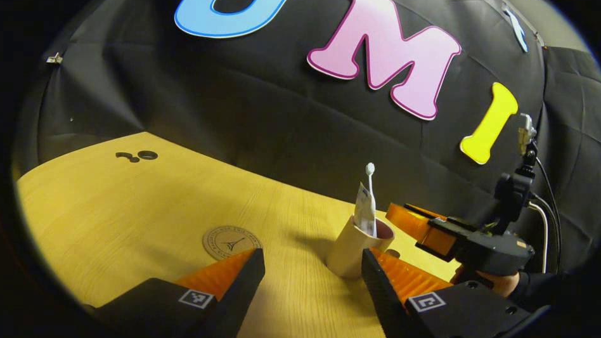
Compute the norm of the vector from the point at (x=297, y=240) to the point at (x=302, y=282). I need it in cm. My estimate is 10.4 centimeters.
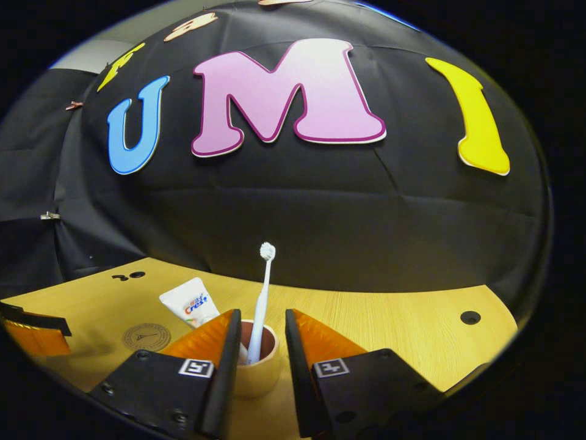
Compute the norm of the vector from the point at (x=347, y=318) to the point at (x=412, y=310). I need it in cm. My estimate is 12.4 centimeters.
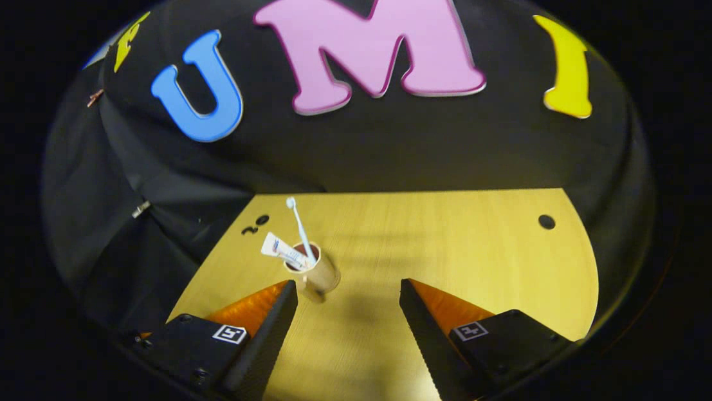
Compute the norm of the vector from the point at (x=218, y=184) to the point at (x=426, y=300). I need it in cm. My estimate is 76.6 centimeters.
